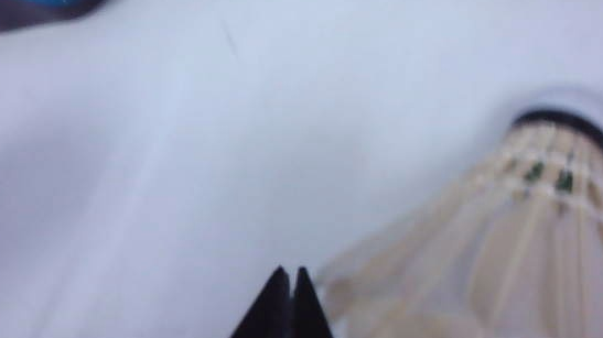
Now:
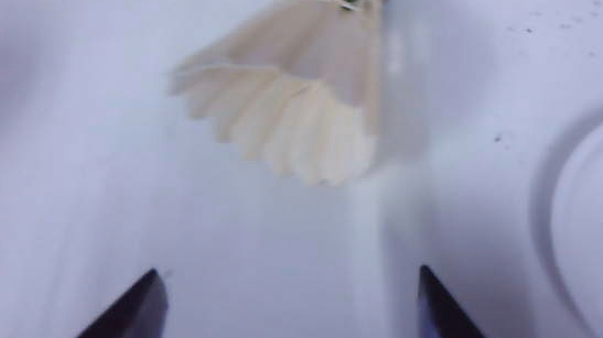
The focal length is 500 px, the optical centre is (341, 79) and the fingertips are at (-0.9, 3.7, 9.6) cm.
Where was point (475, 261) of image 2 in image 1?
out of view
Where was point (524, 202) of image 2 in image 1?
out of view
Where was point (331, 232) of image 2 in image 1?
out of view
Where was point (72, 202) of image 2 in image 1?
out of view
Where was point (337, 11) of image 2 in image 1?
[557, 206]
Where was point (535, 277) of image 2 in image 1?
out of view
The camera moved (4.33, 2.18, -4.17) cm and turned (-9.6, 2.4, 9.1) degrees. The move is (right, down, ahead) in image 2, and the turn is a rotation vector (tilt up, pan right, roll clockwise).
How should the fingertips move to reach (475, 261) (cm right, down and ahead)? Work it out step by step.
Same point in image 1: out of view, so can't triangulate
Depth by eye: about 13.7 cm
Right of the camera = (x - centre x) * depth / focal length = (475 - 341) * 13.7 / 500 = 3.7 cm
Down from the camera = (y - centre y) * depth / focal length = (261 - 79) * 13.7 / 500 = 5.0 cm
From the fingertips = (right, down, depth) - fingertips = (3.7, 5.0, 13.7) - (-0.9, 3.7, 9.6) = (4.6, 1.3, 4.1) cm
Would closing now pinch that exact spot? no
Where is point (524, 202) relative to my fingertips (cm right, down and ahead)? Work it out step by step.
Same point in image 1: out of view, so can't triangulate
Depth by eye: about 14.0 cm
Right of the camera = (x - centre x) * depth / focal length = (524 - 341) * 14.0 / 500 = 5.1 cm
Down from the camera = (y - centre y) * depth / focal length = (202 - 79) * 14.0 / 500 = 3.4 cm
From the fingertips = (right, down, depth) - fingertips = (5.1, 3.4, 14.0) - (-0.9, 3.7, 9.6) = (6.0, -0.3, 4.4) cm
Would closing now pinch that exact spot? no
